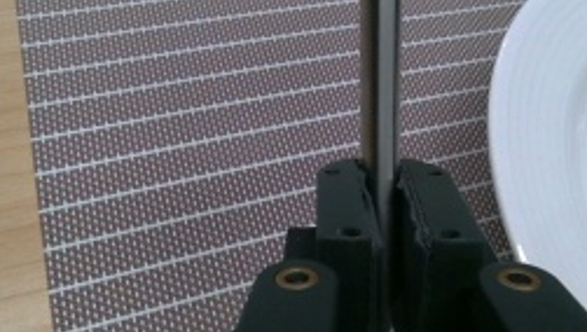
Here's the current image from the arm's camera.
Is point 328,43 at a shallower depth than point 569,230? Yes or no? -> no
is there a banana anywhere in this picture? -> no, there's no banana in the picture.
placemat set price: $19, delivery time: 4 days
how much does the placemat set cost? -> the placemat set costs $19.
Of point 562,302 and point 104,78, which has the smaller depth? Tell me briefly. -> That's point 562,302.
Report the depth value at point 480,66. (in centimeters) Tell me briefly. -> Close to 19.7 cm.
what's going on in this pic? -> a black gripper is around a shiny metal rod-like thing over a brownish striped placemat, with part of a white plate on the right and a bit of light wood on the left.
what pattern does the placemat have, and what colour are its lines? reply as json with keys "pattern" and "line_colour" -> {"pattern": "stripes", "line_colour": "white"}
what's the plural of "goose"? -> the plural of "goose" is "geese".
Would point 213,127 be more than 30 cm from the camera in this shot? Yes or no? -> no
